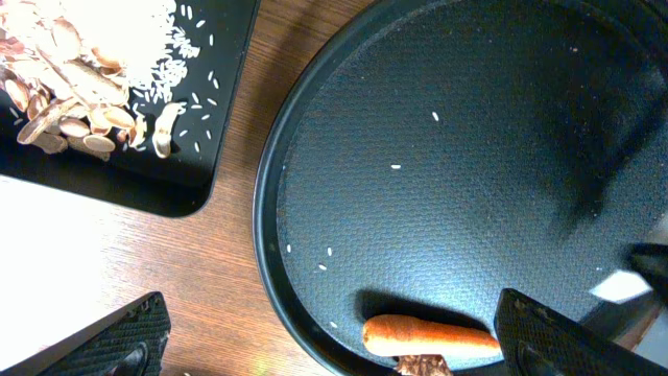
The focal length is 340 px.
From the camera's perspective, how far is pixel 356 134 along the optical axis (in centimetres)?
24.7

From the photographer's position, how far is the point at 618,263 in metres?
0.304

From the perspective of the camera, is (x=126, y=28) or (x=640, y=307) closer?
(x=126, y=28)

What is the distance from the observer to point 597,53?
244 mm

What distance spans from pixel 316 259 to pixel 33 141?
0.213 meters

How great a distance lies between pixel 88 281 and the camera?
0.880 feet

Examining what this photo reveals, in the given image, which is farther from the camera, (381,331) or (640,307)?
(640,307)

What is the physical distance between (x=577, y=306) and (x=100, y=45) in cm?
43.4

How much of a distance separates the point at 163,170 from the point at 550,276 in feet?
1.097

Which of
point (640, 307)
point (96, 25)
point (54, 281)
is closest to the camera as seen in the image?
point (96, 25)

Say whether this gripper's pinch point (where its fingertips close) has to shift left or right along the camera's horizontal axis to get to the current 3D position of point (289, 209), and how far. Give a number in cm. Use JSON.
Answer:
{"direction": "left", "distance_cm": 3.4}

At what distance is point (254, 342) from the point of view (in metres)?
0.300

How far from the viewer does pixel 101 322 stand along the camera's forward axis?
7.4 cm

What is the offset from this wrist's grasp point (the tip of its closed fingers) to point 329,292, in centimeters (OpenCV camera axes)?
(-0.4, 5.4, 19.1)

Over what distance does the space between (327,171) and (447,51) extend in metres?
0.119

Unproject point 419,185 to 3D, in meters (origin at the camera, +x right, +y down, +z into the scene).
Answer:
(0.065, -0.003, 0.264)

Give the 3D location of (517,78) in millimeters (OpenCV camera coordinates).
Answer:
(133, -80, 245)

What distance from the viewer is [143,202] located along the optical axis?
0.742 ft

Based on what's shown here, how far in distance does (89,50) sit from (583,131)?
0.351m

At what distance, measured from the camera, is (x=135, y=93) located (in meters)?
0.221

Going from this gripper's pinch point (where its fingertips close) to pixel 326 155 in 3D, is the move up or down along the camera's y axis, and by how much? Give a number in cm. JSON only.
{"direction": "up", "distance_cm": 5.8}

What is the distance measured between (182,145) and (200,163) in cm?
1.7

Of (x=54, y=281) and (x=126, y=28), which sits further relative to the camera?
(x=54, y=281)

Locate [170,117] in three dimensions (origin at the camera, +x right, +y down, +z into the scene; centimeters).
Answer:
(-11.2, -4.9, 23.0)

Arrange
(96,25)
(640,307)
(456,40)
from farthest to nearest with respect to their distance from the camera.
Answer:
(640,307) > (456,40) > (96,25)

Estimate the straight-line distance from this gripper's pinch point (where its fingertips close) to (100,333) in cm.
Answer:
5.4

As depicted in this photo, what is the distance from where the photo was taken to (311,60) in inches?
8.49
